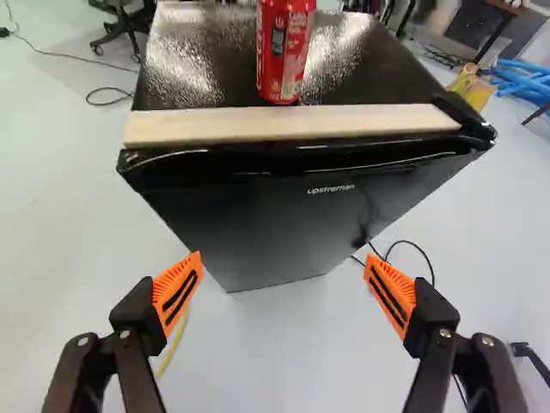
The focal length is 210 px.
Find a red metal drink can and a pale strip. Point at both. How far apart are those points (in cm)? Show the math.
Red metal drink can: pixel (284, 21), depth ≈ 19.7 cm
Pale strip: pixel (186, 126), depth ≈ 23.1 cm
Difference across the image ≈ 14.2 cm
Depth difference = 23.1 - 19.7 = 3.4 cm
Total distance = √(difference across the image² + depth difference²) = √(14.2² + 3.4²) = 14.6 cm
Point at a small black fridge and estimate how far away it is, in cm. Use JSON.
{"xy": [273, 212], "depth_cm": 32.8}
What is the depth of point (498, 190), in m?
1.418
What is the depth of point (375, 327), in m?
0.897
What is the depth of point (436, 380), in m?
0.084
